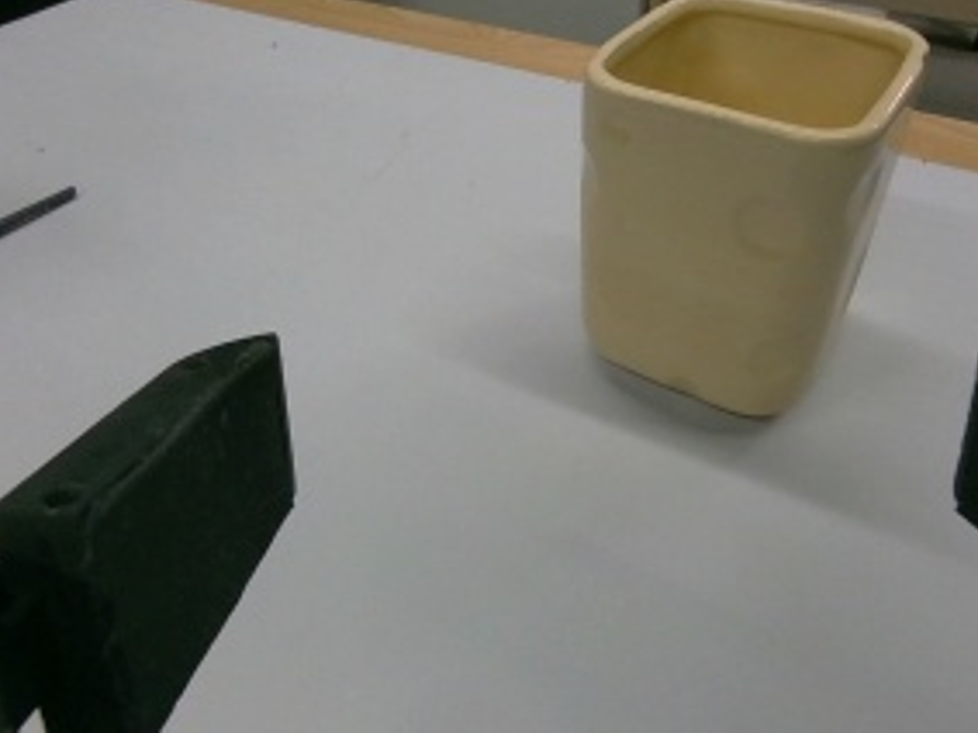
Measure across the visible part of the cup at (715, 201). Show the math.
Real span ≈ 12.9 cm
Endpoints: (660, 385), (776, 1)
Apparent span = √((776 − 660)² + (385 − 1)²) = 401 px
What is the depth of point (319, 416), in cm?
25.7
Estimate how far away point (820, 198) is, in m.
0.186
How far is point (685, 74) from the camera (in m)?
0.253
